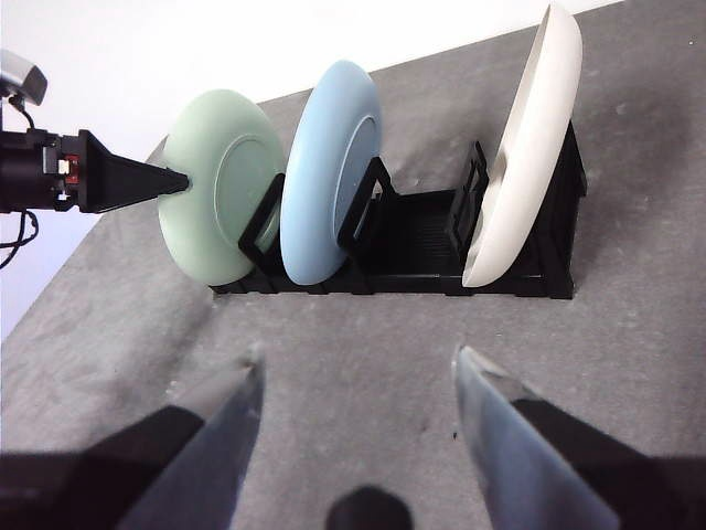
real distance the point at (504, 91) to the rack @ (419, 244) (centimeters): 23
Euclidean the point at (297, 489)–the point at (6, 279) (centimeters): 69
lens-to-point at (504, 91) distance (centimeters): 57
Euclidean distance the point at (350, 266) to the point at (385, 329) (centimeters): 7
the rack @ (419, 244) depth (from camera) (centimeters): 48
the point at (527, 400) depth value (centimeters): 10
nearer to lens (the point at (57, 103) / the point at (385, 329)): point at (385, 329)
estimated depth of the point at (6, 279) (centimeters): 81
